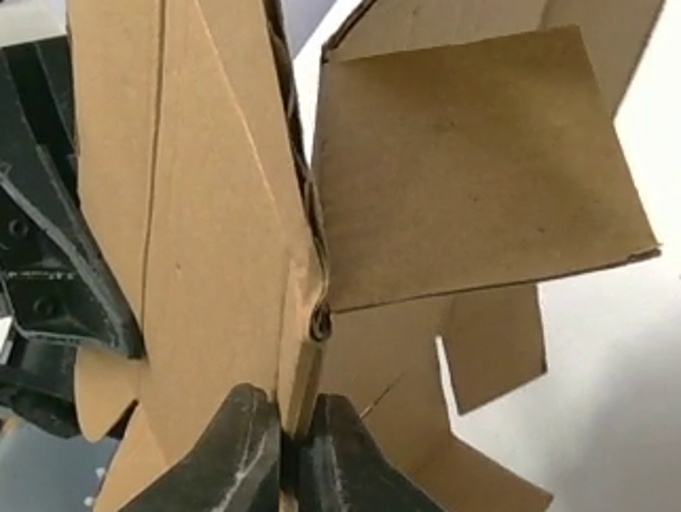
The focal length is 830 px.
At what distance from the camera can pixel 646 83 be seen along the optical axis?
16.24 inches

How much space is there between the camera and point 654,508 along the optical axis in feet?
1.024

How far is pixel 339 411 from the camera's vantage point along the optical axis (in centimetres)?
12.4

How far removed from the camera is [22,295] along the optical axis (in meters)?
0.284

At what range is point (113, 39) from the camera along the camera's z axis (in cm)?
19.1

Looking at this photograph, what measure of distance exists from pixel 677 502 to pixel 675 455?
0.058 ft

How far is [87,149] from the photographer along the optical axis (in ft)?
0.776

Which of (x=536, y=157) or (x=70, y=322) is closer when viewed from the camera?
(x=536, y=157)

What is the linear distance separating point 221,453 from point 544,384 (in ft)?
0.979

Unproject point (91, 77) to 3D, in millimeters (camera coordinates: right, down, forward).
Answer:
(-64, -46, 214)

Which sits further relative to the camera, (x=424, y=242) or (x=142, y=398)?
(x=142, y=398)

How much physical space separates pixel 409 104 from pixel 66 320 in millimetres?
182

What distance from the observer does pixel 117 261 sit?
0.788 ft

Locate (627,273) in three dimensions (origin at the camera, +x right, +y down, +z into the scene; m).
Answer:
(0.126, 0.008, 0.370)

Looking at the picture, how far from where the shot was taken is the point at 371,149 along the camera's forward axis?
0.141 metres

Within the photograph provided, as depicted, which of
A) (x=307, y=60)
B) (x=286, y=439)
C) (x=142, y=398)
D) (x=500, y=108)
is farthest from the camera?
(x=307, y=60)

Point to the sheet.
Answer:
(273, 221)

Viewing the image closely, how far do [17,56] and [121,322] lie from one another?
4.31 inches
